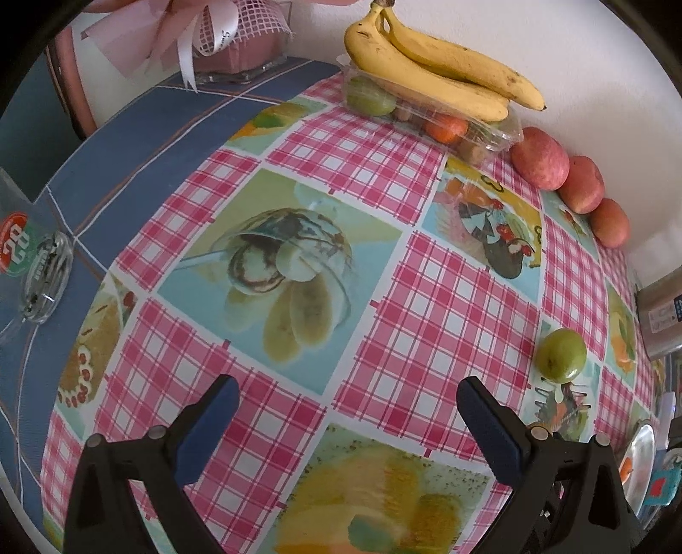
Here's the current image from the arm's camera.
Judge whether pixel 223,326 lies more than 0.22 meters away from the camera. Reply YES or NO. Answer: NO
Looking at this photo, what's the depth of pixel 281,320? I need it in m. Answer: 0.138
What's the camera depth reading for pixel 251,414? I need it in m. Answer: 0.119
